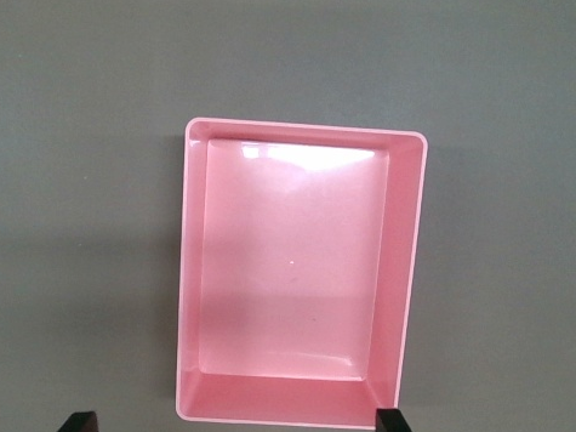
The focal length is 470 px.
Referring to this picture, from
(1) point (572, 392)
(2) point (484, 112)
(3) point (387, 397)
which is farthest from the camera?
(1) point (572, 392)

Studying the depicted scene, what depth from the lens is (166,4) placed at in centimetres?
54.7

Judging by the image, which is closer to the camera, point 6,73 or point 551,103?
point 6,73

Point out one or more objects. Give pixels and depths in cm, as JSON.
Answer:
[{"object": "pink bin", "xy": [295, 282], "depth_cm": 58.3}, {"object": "brown table", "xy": [23, 197], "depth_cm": 55.7}]

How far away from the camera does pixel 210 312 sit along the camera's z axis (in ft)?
1.91

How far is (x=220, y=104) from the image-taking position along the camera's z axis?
0.56 meters

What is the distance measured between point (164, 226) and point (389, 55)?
0.34 m

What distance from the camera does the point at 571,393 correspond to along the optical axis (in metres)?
0.61

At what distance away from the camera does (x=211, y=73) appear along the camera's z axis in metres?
0.56

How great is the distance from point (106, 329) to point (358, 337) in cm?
32.0

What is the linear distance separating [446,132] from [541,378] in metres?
0.34

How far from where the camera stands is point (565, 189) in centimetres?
59.0

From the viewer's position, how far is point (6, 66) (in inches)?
21.37

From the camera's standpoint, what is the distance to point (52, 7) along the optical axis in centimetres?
54.0

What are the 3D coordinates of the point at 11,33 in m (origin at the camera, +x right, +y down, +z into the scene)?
(-0.320, -0.211, 0.540)

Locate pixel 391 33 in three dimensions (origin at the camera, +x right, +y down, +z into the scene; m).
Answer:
(0.119, -0.211, 0.563)

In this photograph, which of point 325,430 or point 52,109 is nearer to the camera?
point 52,109

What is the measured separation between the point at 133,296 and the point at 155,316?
3.6 centimetres
